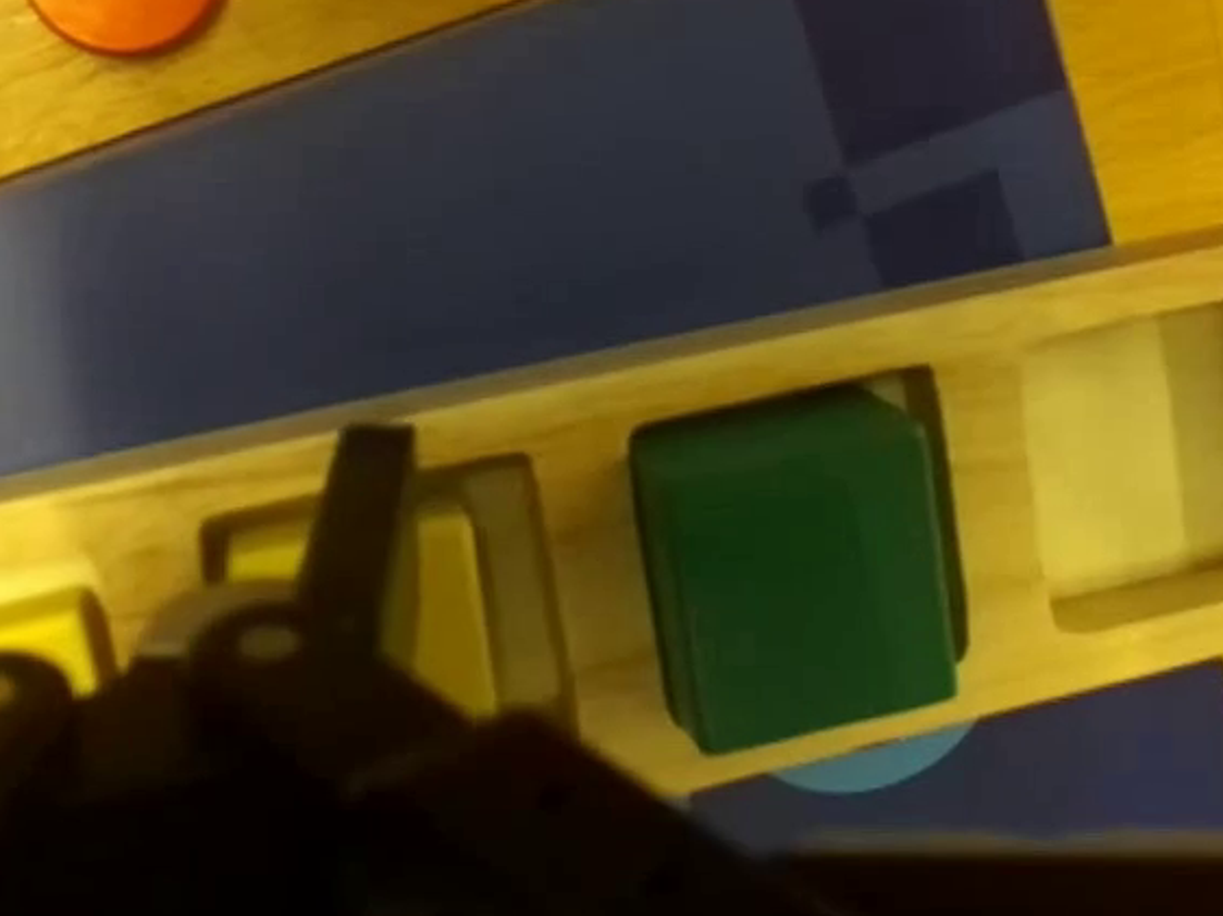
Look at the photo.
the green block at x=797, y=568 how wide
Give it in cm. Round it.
approximately 4 cm
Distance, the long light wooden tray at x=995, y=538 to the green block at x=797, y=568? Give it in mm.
approximately 35 mm
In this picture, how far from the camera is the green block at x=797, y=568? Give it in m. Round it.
approximately 0.18 m
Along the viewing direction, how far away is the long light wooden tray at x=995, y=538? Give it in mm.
approximately 203 mm
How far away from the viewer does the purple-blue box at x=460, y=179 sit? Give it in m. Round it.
approximately 0.19 m
